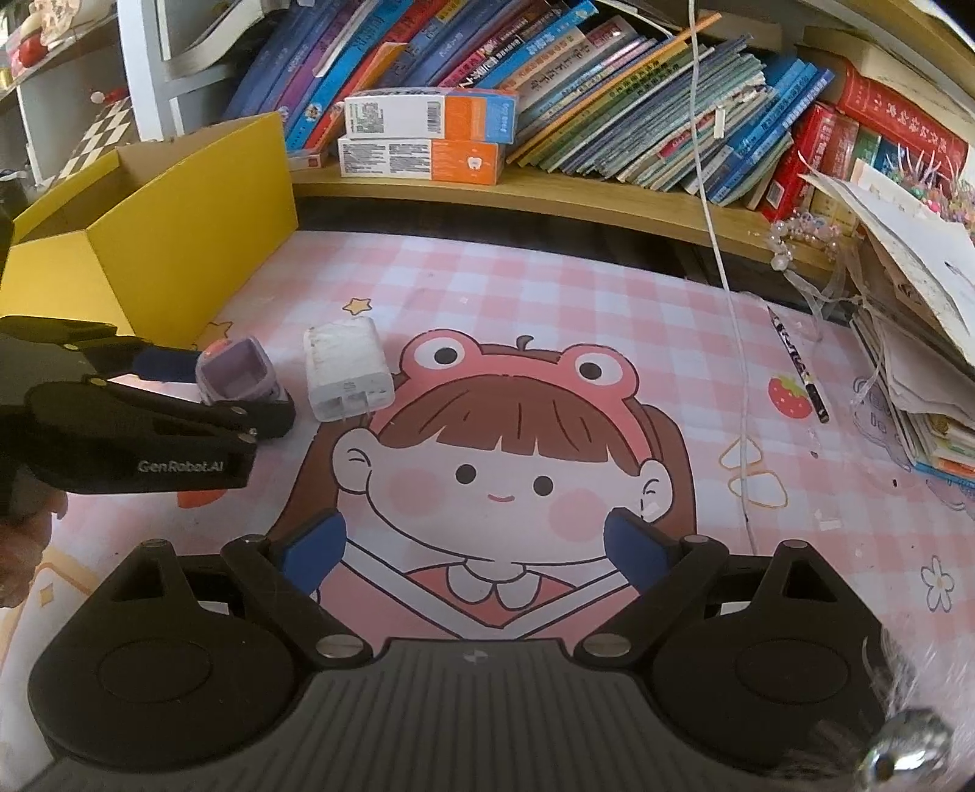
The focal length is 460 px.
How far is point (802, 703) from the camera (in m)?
0.035
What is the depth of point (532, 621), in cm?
16.9
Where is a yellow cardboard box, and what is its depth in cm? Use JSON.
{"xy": [150, 237], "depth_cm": 21.4}
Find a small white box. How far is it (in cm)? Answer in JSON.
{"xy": [350, 381], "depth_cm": 22.1}
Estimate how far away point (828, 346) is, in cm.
29.8
